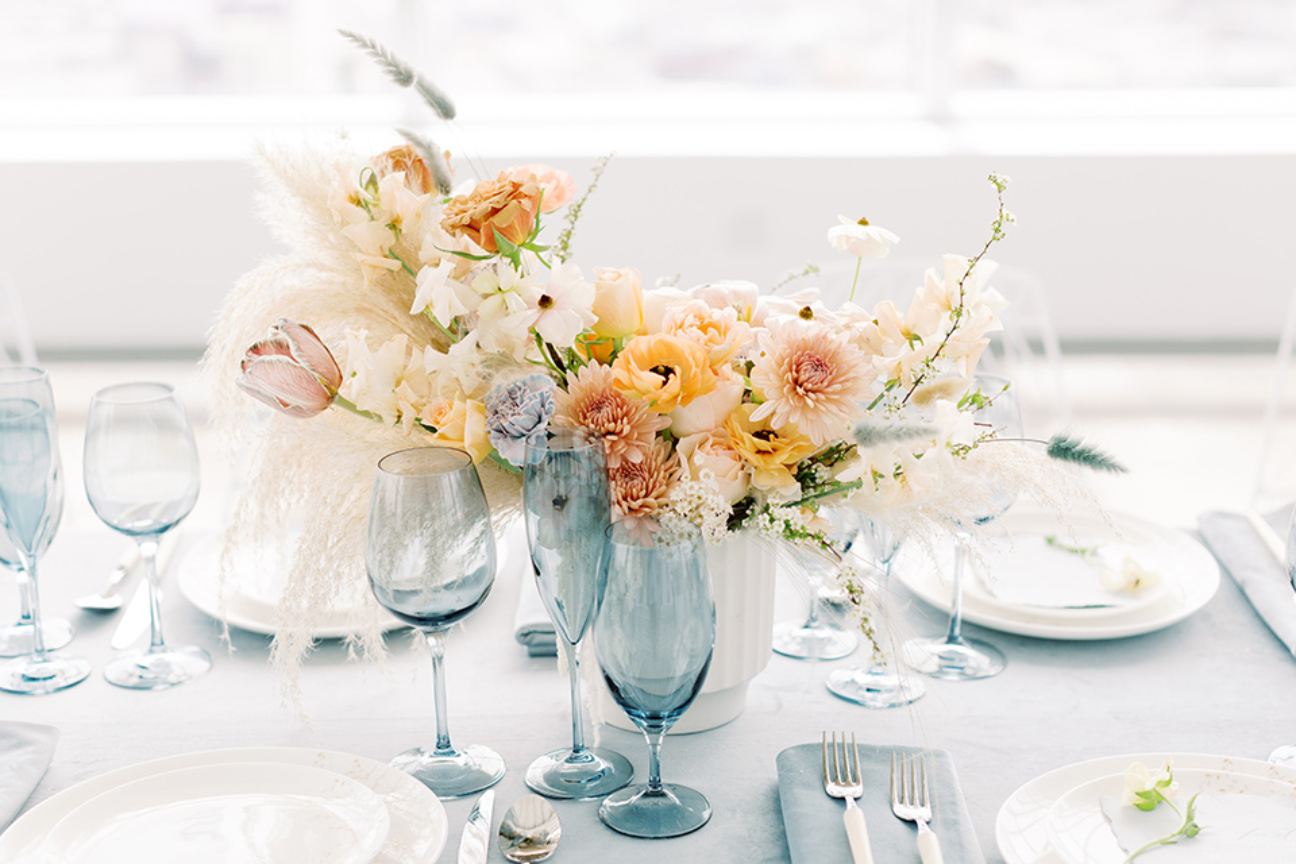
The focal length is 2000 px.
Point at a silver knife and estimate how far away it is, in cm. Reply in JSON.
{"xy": [141, 602], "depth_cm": 156.4}
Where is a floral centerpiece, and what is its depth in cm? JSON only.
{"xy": [579, 354], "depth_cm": 131.1}
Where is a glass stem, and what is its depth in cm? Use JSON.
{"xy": [439, 690], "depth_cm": 131.6}
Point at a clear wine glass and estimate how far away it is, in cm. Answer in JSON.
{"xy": [571, 591], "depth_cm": 124.0}
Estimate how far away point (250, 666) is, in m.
1.461
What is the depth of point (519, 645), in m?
1.489
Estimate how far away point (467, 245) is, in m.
1.283
